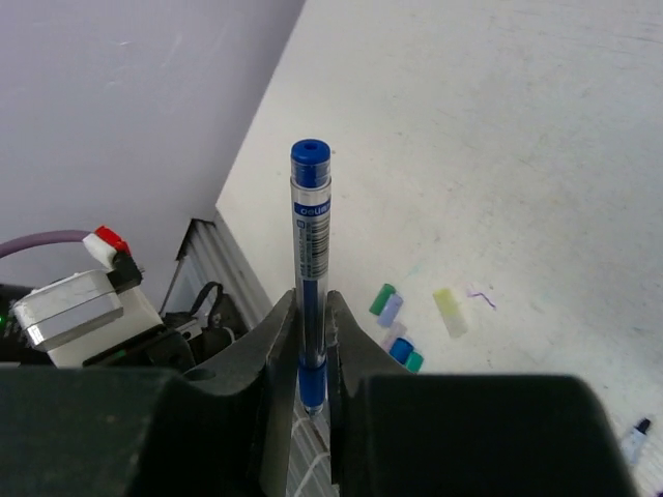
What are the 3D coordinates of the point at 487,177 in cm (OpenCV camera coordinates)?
(12.7, -6.3, 33.0)

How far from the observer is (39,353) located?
26.9cm

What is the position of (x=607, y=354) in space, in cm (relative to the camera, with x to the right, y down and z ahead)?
(16.8, 6.1, 24.5)

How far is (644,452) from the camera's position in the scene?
0.733 ft

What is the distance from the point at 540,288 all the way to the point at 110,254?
275 millimetres

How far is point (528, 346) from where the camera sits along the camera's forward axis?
0.281m

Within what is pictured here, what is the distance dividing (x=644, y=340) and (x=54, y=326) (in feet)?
1.041

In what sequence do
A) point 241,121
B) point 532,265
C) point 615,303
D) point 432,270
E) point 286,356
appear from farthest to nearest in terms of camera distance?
point 241,121, point 432,270, point 532,265, point 615,303, point 286,356

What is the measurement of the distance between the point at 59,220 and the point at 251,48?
0.428m

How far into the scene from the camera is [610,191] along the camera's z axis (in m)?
0.260

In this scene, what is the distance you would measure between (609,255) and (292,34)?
574 mm

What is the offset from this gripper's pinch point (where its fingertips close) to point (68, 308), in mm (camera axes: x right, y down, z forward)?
(-122, 10, 47)

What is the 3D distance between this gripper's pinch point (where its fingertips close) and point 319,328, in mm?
20

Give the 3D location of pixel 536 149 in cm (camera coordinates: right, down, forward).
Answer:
(15.4, -7.9, 30.3)

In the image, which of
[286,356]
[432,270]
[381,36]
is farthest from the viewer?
[381,36]

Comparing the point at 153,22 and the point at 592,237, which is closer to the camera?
the point at 592,237

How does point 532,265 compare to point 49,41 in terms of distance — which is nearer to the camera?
point 532,265

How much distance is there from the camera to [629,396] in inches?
9.16

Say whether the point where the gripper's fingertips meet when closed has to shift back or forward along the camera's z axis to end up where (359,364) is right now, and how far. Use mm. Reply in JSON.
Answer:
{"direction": "back", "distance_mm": 68}

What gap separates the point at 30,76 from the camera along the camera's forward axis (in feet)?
1.821

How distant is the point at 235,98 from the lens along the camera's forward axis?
705mm

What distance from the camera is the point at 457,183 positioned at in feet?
1.153

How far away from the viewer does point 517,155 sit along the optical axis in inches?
12.34

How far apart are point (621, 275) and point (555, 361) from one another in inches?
2.67

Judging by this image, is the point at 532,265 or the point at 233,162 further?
the point at 233,162

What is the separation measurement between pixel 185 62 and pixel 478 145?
50.9 cm

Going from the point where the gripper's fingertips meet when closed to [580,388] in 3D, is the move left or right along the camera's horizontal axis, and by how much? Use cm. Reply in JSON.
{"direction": "right", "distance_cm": 2.7}
